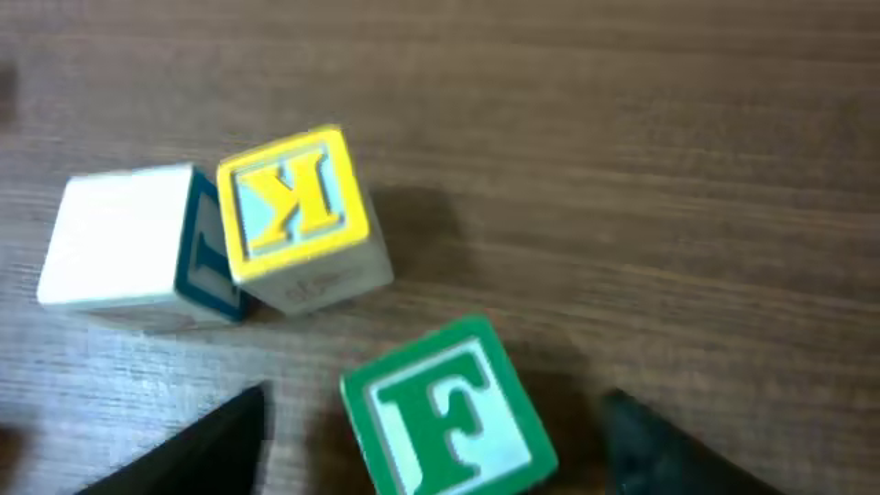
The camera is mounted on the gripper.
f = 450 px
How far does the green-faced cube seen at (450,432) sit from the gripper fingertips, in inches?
0.7 inches
